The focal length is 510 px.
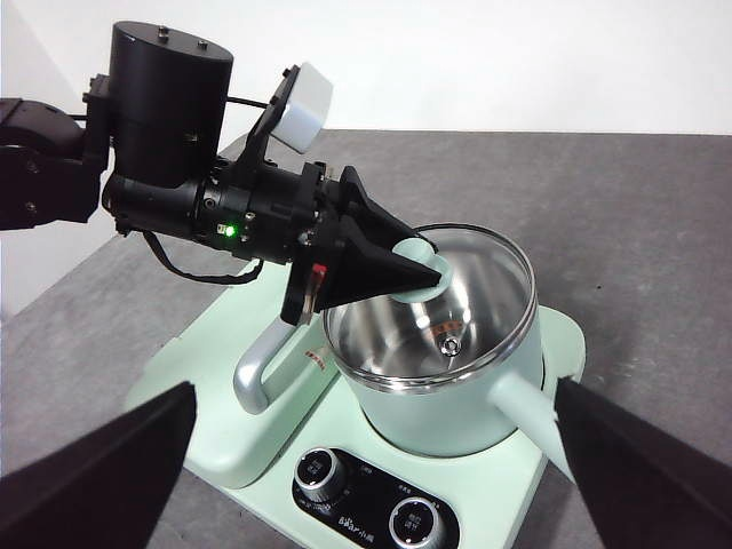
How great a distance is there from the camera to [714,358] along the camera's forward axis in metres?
0.43

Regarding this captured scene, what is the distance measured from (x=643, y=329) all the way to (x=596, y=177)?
9.76 inches

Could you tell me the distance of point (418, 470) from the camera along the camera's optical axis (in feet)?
1.22

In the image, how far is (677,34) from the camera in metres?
0.59

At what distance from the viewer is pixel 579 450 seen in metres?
0.11

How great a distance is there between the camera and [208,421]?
41.7 centimetres

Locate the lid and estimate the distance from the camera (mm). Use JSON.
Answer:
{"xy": [458, 297], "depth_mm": 394}

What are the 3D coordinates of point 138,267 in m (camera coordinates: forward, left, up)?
(0.809, 0.369, 0.009)

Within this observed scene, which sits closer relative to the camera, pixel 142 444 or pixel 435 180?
pixel 142 444

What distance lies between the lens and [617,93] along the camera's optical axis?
0.67 m

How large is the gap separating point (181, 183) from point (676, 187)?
547 mm

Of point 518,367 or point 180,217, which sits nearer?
point 180,217

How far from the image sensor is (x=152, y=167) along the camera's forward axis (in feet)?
0.90

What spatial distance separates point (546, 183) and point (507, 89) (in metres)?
0.18

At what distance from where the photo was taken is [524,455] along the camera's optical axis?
1.177 feet

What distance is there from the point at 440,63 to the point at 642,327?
0.50 m

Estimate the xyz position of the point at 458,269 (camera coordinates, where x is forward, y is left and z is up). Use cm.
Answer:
(39.5, -6.4, 0.3)

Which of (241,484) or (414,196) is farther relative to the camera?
(414,196)
